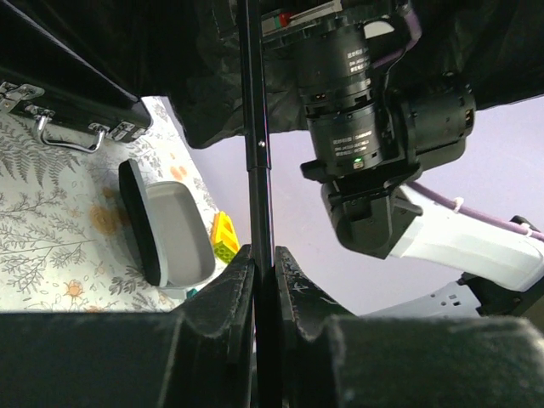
Input: Is it pixel <247, 63> or pixel <87, 272> that's closer to the camera?
Output: pixel <247, 63>
Input: Compute the depth of pixel <500, 197> in camera coordinates. Measure in centimetres. Leave out the unit.
Output: 69.7
Input: How far does pixel <325, 75> lie from the point of view of this shot, in centimetres? Leave out the unit.
Output: 26.1
